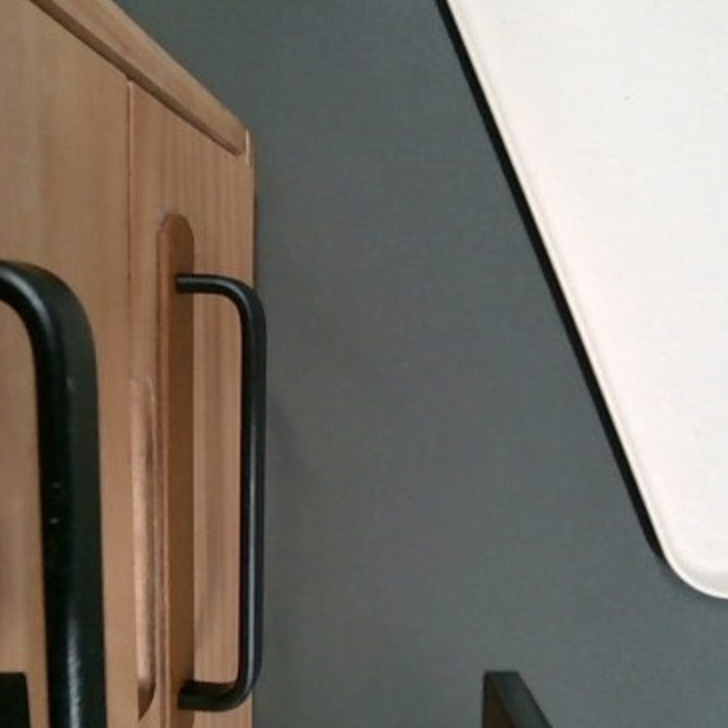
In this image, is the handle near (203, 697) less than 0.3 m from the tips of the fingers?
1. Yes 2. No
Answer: 1. Yes
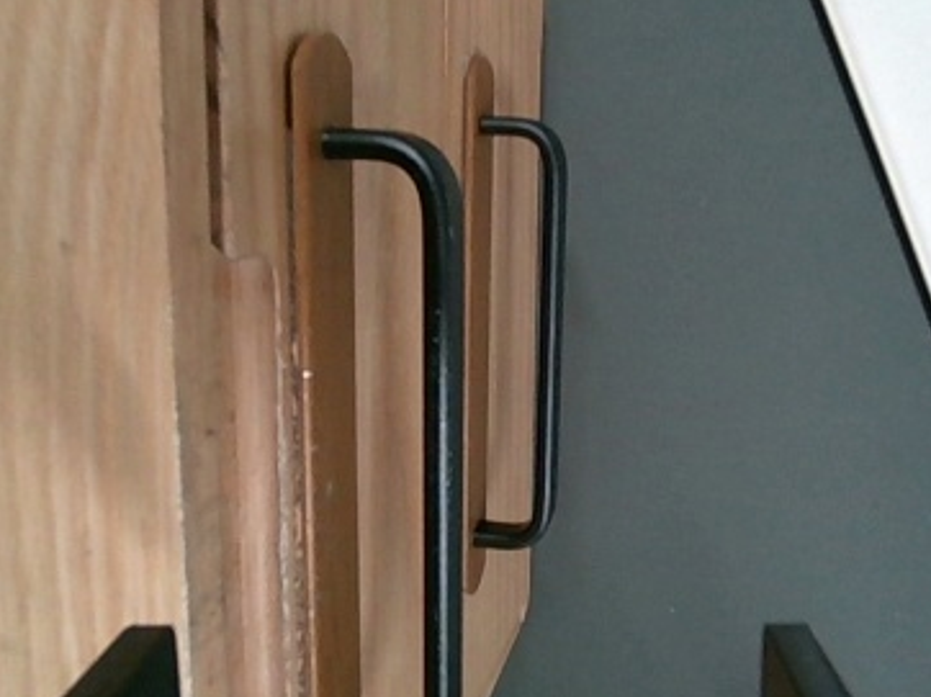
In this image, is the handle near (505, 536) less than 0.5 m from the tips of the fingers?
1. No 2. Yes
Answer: 2. Yes
